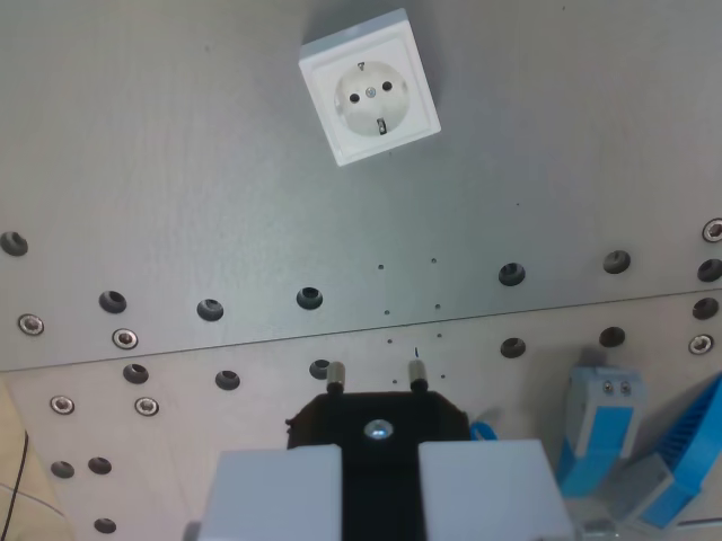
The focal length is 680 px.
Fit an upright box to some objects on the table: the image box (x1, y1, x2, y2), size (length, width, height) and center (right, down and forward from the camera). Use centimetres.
1. white power socket: [299, 9, 440, 166], [6.3, 6.0, 5.2], [0.5, -10.5, 38.6] cm
2. blue and gray device: [556, 366, 646, 498], [11.8, 4.3, 4.3], [17.1, 12.0, 50.8] cm

